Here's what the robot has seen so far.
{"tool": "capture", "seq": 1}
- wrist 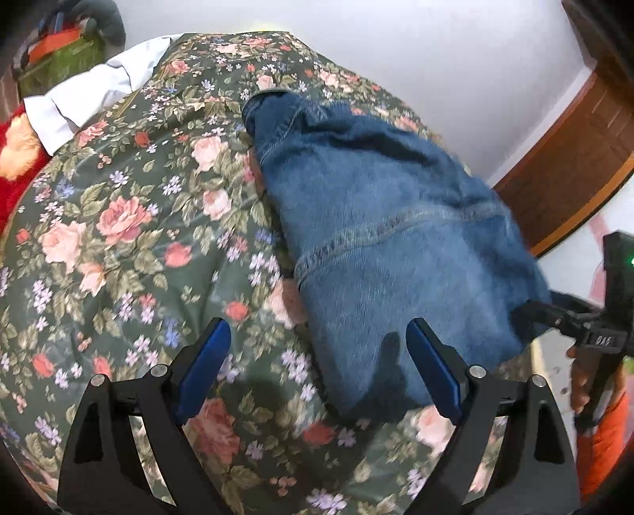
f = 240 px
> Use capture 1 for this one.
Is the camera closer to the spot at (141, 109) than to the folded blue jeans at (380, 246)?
no
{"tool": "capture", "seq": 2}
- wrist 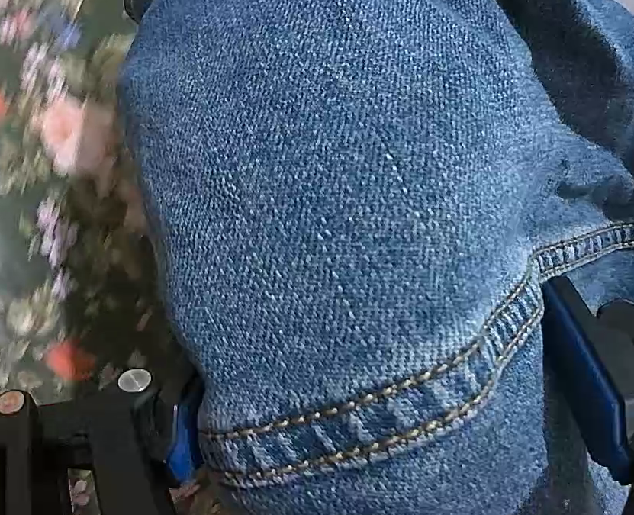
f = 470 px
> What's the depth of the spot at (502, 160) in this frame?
Relative to the camera, the spot at (502, 160) sits at a depth of 8.9 cm.
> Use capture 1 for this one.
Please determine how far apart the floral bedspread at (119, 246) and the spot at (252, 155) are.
The floral bedspread at (119, 246) and the spot at (252, 155) sit about 18.3 cm from each other.
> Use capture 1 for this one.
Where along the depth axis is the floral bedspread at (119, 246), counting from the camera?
The camera depth at the floral bedspread at (119, 246) is 18.4 cm.
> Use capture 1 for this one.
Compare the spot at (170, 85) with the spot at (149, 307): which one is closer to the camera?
When the spot at (170, 85) and the spot at (149, 307) are compared by distance to the camera, the closer is the spot at (149, 307).
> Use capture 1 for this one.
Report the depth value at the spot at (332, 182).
The camera sees the spot at (332, 182) at a depth of 19.3 cm.
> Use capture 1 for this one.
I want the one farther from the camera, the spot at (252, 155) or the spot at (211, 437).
Of the spot at (252, 155) and the spot at (211, 437), the more remote from the camera is the spot at (252, 155).
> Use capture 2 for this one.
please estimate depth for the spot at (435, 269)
The spot at (435, 269) lies at roughly 8.1 cm from the camera.
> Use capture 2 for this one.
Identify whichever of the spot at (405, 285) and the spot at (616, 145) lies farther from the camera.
Given the spot at (405, 285) and the spot at (616, 145), the farther one from the lens is the spot at (616, 145).
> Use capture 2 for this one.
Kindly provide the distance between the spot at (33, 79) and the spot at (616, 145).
distance from the spot at (33, 79) to the spot at (616, 145) is roughly 28.3 cm
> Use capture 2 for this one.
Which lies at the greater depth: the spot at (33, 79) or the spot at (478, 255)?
Comparing the spot at (33, 79) with the spot at (478, 255), the object at greater depth is the spot at (33, 79).
